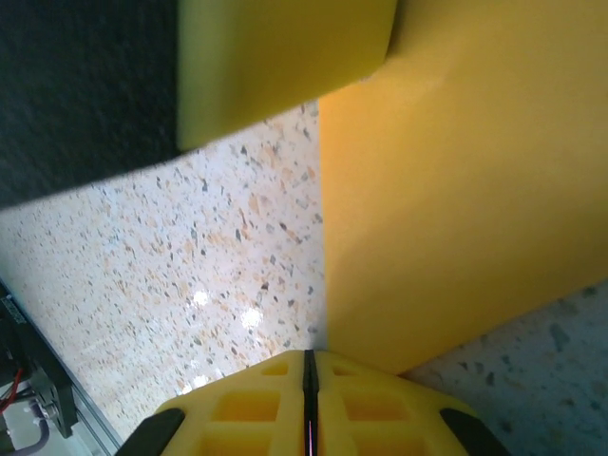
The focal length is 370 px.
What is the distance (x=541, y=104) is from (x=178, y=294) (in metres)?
0.12

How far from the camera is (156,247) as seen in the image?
0.430 feet

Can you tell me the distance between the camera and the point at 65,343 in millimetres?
256

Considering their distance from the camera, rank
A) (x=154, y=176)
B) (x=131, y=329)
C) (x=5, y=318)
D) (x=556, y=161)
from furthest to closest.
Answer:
(x=5, y=318)
(x=131, y=329)
(x=154, y=176)
(x=556, y=161)

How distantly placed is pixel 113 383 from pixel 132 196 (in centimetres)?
13.3

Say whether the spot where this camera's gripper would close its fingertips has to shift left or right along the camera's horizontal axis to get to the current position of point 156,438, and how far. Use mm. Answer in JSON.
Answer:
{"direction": "left", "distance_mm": 23}

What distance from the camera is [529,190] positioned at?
0.176 ft

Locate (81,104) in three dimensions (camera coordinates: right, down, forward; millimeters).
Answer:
(-19, -11, 31)

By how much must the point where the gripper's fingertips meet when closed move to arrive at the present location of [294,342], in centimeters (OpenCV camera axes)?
(-0.4, -0.6, 0.4)

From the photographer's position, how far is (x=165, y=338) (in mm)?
147

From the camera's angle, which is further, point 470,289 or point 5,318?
point 5,318

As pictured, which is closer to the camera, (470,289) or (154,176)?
(470,289)

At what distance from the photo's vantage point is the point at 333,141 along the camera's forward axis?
0.07m

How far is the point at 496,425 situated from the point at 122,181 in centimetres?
13.3

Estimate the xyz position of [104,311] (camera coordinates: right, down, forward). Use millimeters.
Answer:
(-100, 40, 184)

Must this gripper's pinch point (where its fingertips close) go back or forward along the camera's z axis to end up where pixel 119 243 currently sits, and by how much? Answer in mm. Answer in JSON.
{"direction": "forward", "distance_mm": 57}

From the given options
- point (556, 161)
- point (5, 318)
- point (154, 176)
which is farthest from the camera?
point (5, 318)

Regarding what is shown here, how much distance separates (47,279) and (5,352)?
0.12 meters

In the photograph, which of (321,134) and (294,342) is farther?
(294,342)

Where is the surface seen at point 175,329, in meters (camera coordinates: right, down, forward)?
(-0.049, 0.037, 0.139)

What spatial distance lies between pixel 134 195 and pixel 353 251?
0.296 feet

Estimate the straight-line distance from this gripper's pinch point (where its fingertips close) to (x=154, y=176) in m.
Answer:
0.08

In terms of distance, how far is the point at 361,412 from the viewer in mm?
70

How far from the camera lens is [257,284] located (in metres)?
0.10

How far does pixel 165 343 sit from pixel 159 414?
3.71 inches

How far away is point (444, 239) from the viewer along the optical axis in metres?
0.06

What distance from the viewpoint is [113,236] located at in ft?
0.50
